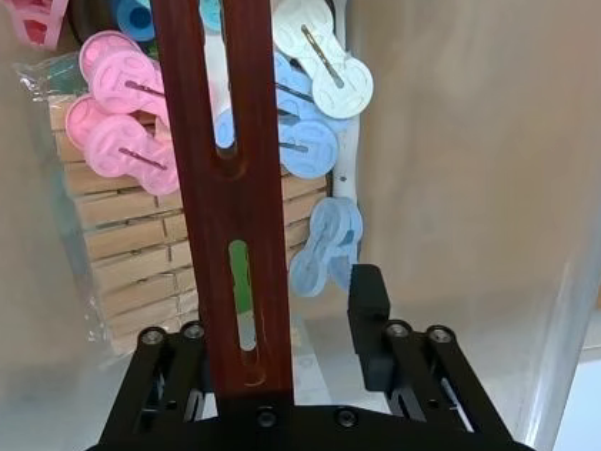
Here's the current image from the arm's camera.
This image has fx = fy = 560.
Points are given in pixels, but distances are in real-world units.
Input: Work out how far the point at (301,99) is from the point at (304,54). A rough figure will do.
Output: Approximately 2cm.
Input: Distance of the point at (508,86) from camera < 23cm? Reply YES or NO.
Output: NO.
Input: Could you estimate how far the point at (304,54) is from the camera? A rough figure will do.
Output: Approximately 22cm.
